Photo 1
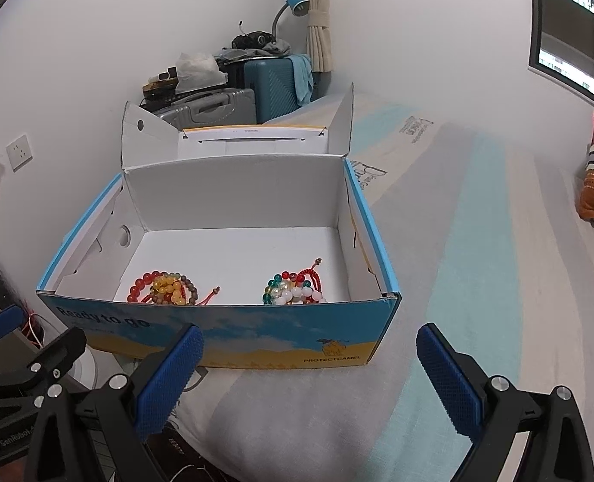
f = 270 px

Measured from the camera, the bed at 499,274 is 32.7 centimetres away.
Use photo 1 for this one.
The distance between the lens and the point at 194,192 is 36.6 centimetres.
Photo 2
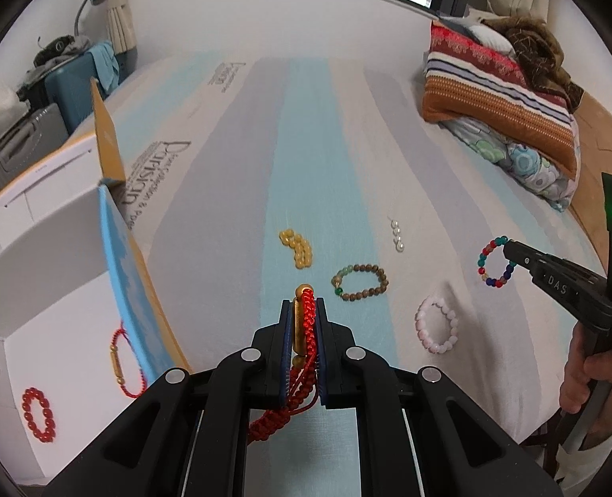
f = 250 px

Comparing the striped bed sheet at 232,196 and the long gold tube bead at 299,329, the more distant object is the striped bed sheet.
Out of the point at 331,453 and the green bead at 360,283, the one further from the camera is the green bead at 360,283.
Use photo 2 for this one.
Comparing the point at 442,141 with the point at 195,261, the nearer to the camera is the point at 195,261.
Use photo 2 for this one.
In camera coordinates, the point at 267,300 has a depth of 25.8 centimetres.
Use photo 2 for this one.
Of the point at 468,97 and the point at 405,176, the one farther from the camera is the point at 468,97.
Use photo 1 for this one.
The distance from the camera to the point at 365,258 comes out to 23.9 centimetres.
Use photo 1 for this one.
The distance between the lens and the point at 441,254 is 36.4 centimetres.
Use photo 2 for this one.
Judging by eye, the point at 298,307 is 11.6 centimetres from the camera.
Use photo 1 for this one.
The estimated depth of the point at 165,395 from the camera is 7.0 centimetres.
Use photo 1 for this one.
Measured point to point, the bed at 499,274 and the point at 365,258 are 27.1 centimetres apart.
